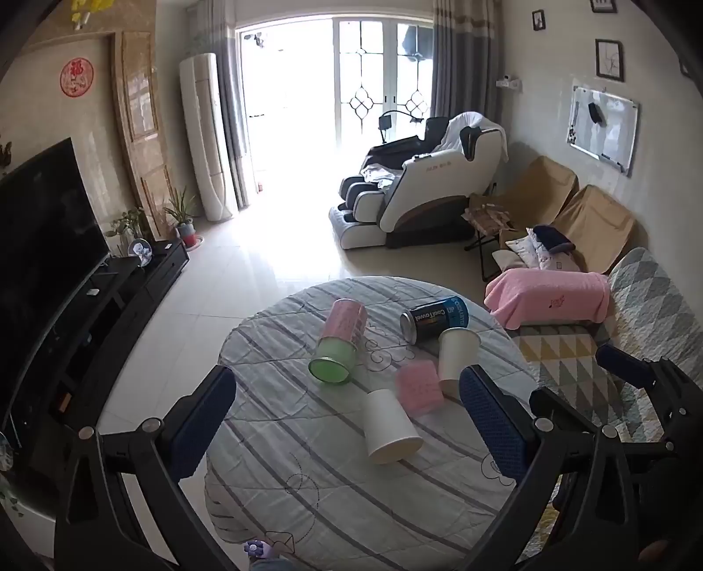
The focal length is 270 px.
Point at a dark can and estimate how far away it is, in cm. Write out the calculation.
Position in the image: (421, 324)
Endpoints: (429, 303), (439, 334)
Span in pixels = √((439 − 429)² + (334 − 303)²) = 33 px
Physical span ≈ 5.4 cm
Depth = focal length × physical span ÷ span in pixels = 270 × 5.4 ÷ 33 = 44.2 cm
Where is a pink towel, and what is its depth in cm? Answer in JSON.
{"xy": [521, 296], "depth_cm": 77.6}
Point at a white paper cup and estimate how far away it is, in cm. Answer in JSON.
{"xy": [394, 439], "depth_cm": 26.5}
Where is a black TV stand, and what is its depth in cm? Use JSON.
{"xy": [121, 308], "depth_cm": 114.1}
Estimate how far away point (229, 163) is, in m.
2.268
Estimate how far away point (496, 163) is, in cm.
163.3
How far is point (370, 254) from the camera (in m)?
1.886
